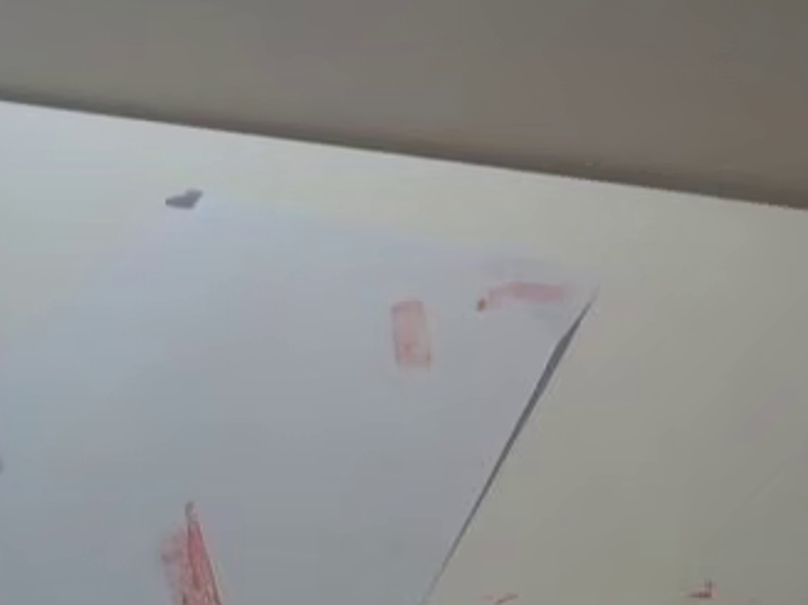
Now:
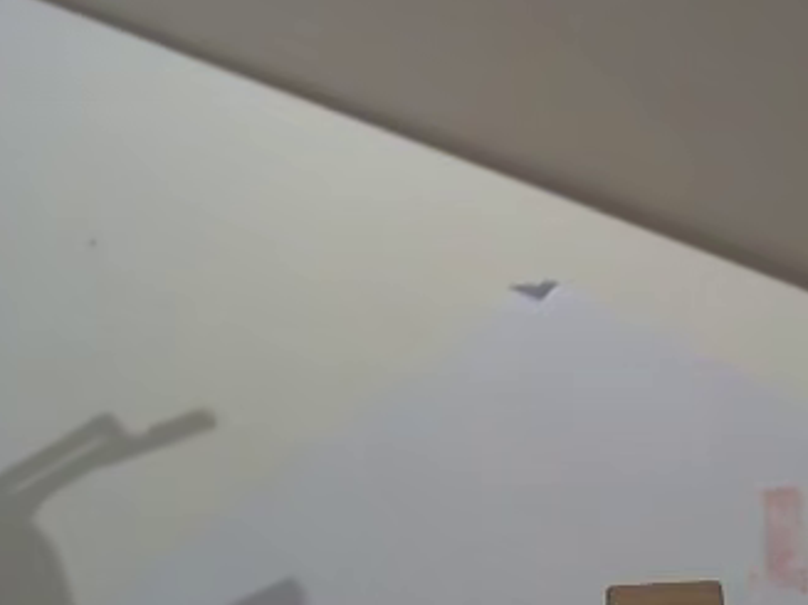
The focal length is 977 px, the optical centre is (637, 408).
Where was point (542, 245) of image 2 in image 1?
[186, 168]
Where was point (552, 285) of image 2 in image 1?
[197, 194]
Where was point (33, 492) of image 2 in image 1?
out of view
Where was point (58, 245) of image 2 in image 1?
out of view
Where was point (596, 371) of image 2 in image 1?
[243, 251]
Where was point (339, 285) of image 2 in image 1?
out of view
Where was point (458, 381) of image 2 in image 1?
[120, 283]
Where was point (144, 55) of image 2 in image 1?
out of view
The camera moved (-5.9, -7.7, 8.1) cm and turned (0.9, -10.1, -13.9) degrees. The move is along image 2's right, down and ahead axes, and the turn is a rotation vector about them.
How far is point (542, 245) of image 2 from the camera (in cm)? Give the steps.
In image 1: (186, 168)
Lens distortion: small
Corrected for the turn = (186, 168) rotated by (-0.9, 10.1, 13.9) degrees = (444, 122)
Disparity in y = 122 - 245 = -123 px
Pixels from centre = 122 - 408 = -286 px
Depth = (focal length · move down - pixels from centre · move ahead) / disparity = (977 · (-7.7) - (-286) · 8.1) / (-123) = (-7522.9 - (-2316.6)) / (-123) = -5206.3 / (-123) = 42.3 cm
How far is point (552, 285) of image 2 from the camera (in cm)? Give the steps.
In image 1: (197, 194)
Lens distortion: small
Corrected for the turn = (197, 194) rotated by (-0.9, 10.1, 13.9) degrees = (448, 148)
Disparity in y = 148 - 285 = -137 px
Pixels from centre = 148 - 408 = -260 px
Depth = (focal length · move down - pixels from centre · move ahead) / disparity = (977 · (-7.7) - (-260) · 8.1) / (-137) = (-7522.9 - (-2106)) / (-137) = -5416.9 / (-137) = 39.5 cm
